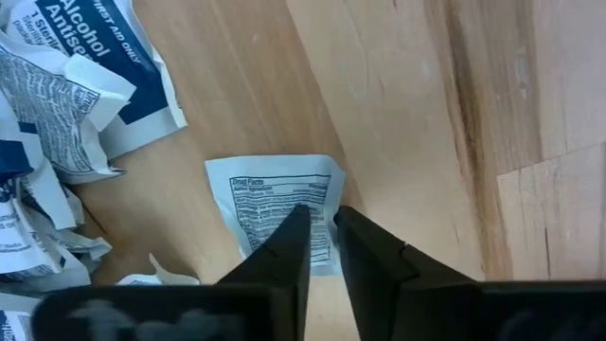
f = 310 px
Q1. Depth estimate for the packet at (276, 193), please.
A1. about 10.1 cm

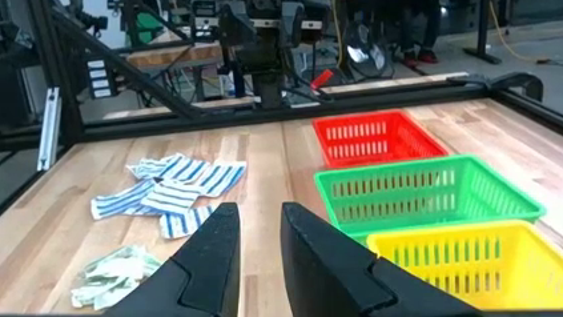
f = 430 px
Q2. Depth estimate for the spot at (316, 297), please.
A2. about 8.1 cm

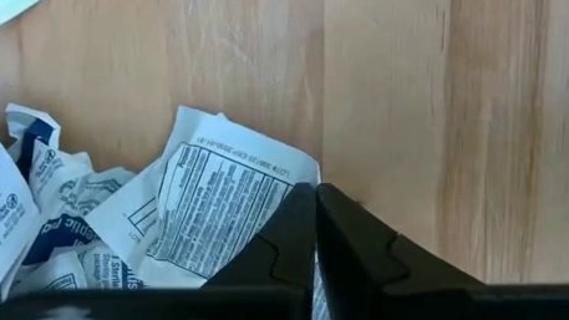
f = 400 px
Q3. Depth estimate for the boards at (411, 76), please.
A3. about 10.5 cm

